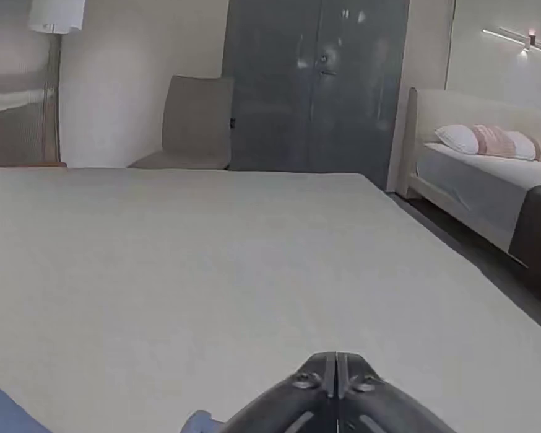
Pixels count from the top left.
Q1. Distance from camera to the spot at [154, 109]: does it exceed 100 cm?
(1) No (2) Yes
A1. 2

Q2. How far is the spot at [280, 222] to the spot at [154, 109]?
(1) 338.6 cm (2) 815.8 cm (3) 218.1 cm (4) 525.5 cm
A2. 3

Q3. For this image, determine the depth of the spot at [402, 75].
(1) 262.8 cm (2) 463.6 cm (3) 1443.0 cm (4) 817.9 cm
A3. 1

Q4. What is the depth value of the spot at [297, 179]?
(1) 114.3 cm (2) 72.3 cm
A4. 1

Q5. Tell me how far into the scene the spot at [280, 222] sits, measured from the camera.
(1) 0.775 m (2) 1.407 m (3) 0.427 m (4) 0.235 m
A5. 1

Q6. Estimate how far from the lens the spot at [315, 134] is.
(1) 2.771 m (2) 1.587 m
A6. 1

